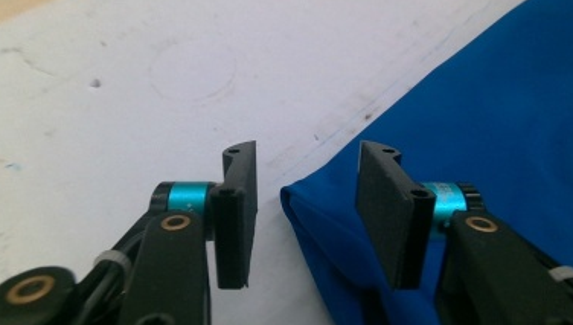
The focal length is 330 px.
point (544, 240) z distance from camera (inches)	5.4
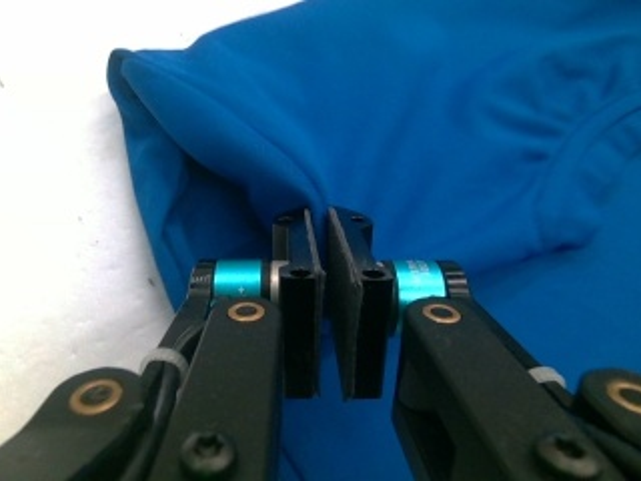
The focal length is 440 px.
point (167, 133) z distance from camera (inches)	4.8
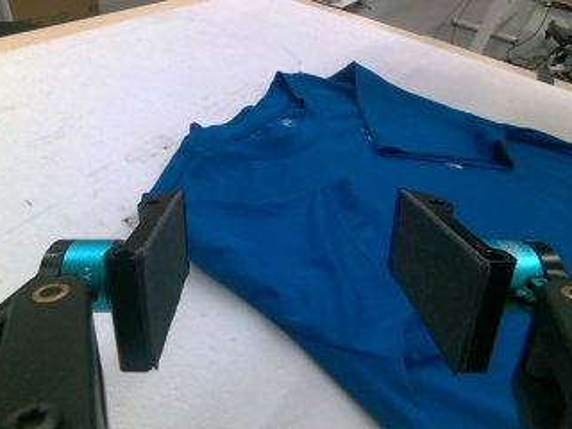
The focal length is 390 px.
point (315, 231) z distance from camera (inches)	9.0
